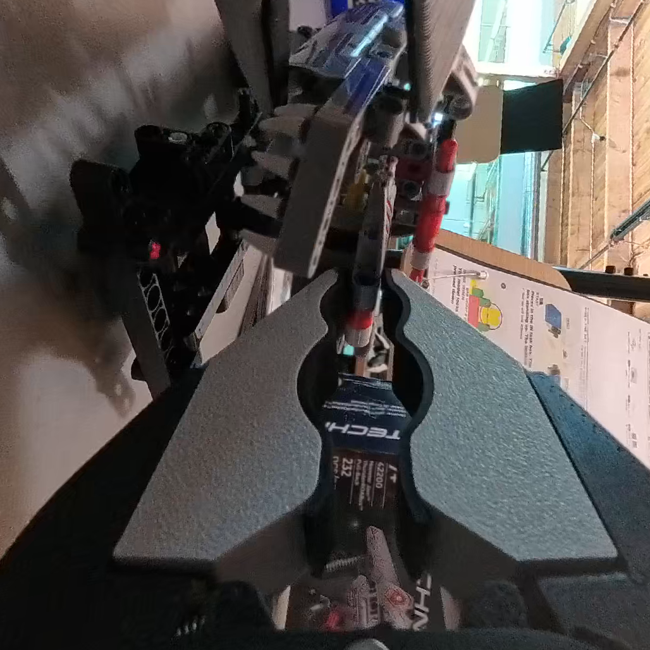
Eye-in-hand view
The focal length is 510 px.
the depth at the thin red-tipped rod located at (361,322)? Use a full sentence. Looking through the camera, the thin red-tipped rod located at (361,322) is about 129 mm away.
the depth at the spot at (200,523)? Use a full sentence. Looking through the camera, the spot at (200,523) is about 70 mm away.
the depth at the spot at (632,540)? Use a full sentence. Looking through the camera, the spot at (632,540) is about 63 mm away.
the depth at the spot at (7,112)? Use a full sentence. Looking through the camera, the spot at (7,112) is about 103 mm away.
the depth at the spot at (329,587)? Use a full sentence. Looking through the camera, the spot at (329,587) is about 347 mm away.
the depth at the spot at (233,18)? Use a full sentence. Looking through the camera, the spot at (233,18) is about 114 mm away.
